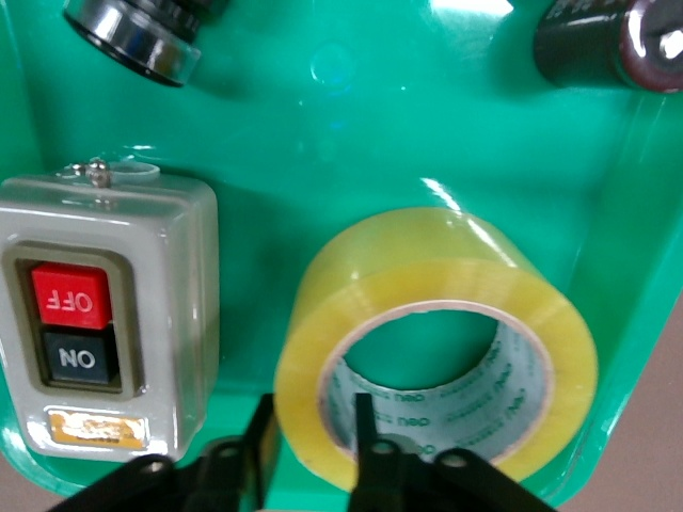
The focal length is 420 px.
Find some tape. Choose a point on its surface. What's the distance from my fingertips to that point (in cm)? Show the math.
Where the fingertips would meet: at (318, 416), depth ≈ 16.4 cm
Tape: at (401, 264), depth ≈ 11.5 cm
Ahead = object depth - fingertip depth = 11.5 - 16.4 = -4.9 cm
Right of the fingertips ≈ 2.6 cm
Down from the fingertips ≈ -6.1 cm
Distance = sqrt(ahead^2 + right^2 + down^2) = sqrt((-4.9)^2 + 2.6^2 + (-6.1)^2) = 8.2 cm
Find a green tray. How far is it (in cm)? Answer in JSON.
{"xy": [318, 109], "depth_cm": 14.7}
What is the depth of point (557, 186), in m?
0.159
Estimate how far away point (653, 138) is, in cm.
14.1
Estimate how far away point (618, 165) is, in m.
0.153
